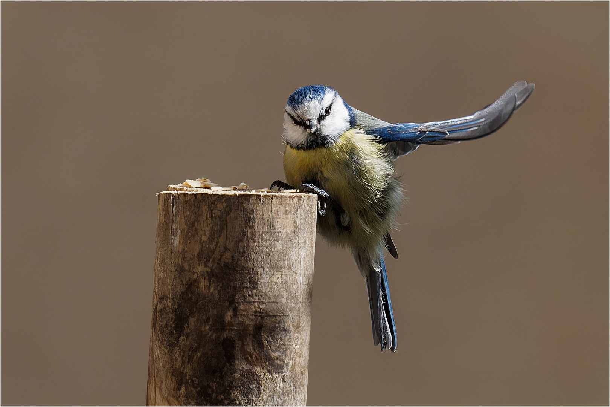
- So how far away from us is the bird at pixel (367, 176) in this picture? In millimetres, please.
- Close to 405 mm.
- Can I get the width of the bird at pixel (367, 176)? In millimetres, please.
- About 61 mm.
